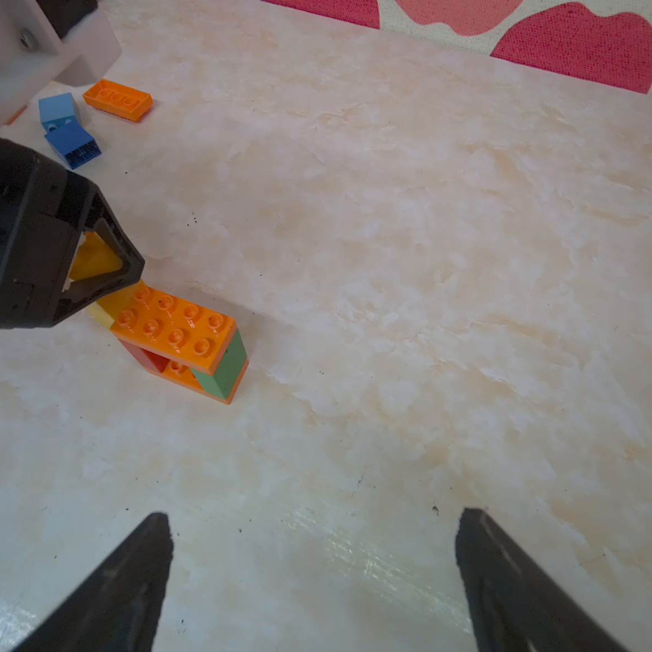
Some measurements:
Operator: For 'the gripper does not have the orange top brick @ x=161, y=322 on its ___ side' to be accurate in the camera view, which word goes in the blank, left or right?
Robot: right
Operator: Scanning sideways across the image, starting from which edge, right or left, would the green brick @ x=217, y=385 turn up sooner?
Robot: left
Operator: If this photo were printed as a transparency, would the orange top brick @ x=161, y=322 appear on the right or left when viewed face-down?
Robot: right
